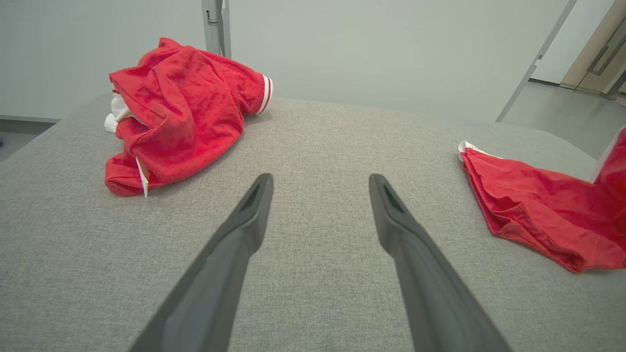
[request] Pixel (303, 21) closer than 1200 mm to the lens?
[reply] Yes.
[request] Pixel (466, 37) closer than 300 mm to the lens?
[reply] No.
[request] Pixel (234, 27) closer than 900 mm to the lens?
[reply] Yes.
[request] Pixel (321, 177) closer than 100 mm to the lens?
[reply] No.
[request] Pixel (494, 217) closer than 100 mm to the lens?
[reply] No.
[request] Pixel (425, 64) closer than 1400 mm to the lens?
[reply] Yes.
